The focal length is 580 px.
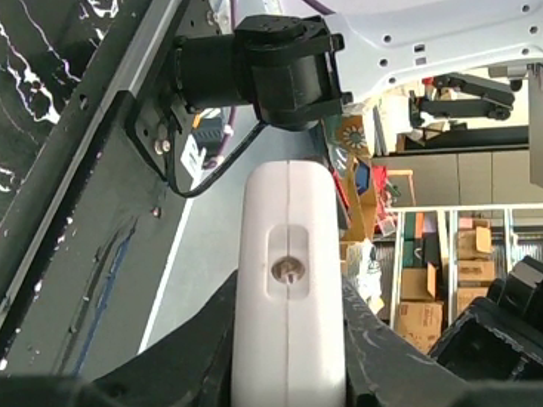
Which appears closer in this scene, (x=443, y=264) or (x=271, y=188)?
(x=271, y=188)

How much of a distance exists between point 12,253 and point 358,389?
0.317 meters

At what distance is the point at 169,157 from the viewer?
0.495 m

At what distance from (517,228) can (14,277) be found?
13.561 feet

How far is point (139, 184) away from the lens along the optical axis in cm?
46.2

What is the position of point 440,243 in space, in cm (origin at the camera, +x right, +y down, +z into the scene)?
(119.4, 28.3, 402.8)

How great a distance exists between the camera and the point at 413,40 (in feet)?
1.451

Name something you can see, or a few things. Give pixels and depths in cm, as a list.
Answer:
- white remote control (292, 290): 8.7 cm

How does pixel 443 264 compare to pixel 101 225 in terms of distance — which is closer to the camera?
pixel 101 225

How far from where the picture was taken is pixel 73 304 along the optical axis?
38.6cm

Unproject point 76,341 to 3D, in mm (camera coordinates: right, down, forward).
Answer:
(-129, 92, 387)

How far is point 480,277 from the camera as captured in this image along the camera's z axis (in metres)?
3.806

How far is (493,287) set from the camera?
18.7 centimetres

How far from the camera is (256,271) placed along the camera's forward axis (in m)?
0.090

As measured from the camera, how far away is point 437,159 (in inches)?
189.43

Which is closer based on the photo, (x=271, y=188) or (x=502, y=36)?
(x=271, y=188)

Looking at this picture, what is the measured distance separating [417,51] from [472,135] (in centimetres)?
471.9

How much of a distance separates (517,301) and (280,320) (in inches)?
4.83
